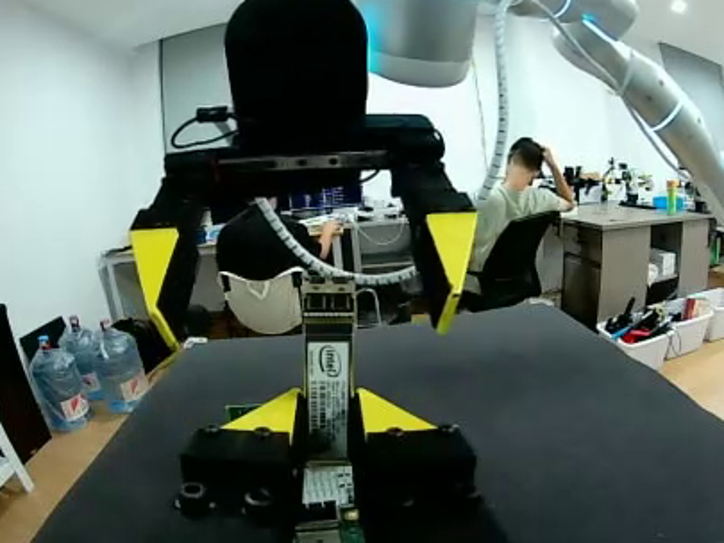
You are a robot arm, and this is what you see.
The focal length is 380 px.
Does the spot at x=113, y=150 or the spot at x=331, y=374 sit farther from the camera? the spot at x=113, y=150
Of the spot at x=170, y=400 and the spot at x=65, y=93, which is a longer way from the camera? the spot at x=65, y=93
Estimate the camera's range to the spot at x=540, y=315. 62.5cm
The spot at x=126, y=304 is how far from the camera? 253.3cm
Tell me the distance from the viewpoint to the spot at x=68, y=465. 109.0cm
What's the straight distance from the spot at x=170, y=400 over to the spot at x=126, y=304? 262.4cm
